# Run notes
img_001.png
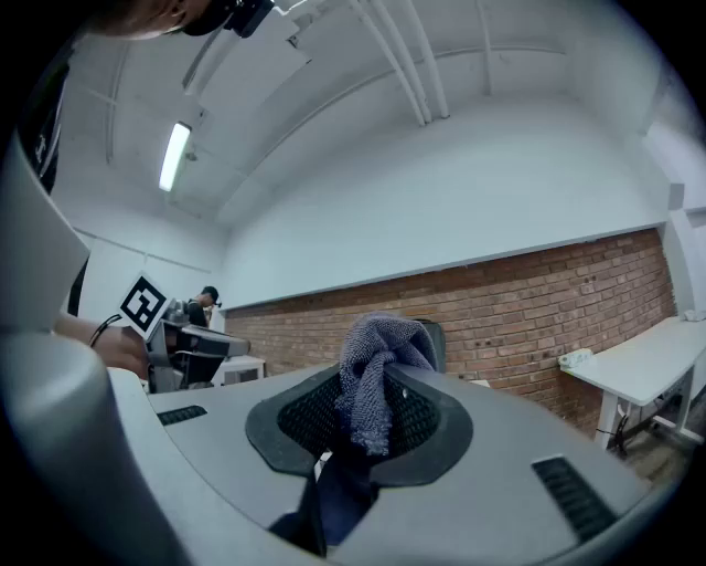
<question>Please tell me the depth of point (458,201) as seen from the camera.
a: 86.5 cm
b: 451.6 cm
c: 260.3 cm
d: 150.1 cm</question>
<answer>a: 86.5 cm</answer>
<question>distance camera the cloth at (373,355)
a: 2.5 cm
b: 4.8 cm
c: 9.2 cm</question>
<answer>c: 9.2 cm</answer>
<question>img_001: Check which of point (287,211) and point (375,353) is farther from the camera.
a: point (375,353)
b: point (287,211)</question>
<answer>b: point (287,211)</answer>
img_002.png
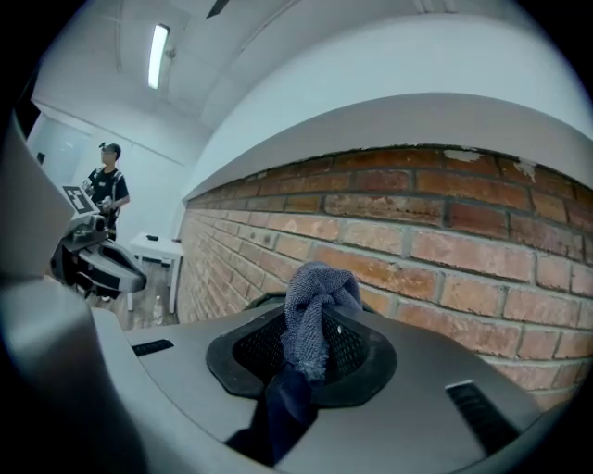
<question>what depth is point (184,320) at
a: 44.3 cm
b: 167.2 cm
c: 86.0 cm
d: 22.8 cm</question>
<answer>c: 86.0 cm</answer>
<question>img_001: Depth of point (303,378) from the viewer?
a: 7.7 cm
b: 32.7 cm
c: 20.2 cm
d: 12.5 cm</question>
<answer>a: 7.7 cm</answer>
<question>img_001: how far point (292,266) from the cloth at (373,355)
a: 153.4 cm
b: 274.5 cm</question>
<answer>a: 153.4 cm</answer>
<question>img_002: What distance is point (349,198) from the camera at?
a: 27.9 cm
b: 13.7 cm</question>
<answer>a: 27.9 cm</answer>
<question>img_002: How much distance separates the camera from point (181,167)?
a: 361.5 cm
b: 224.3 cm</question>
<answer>b: 224.3 cm</answer>
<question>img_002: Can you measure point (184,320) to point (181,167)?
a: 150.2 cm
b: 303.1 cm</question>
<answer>b: 303.1 cm</answer>
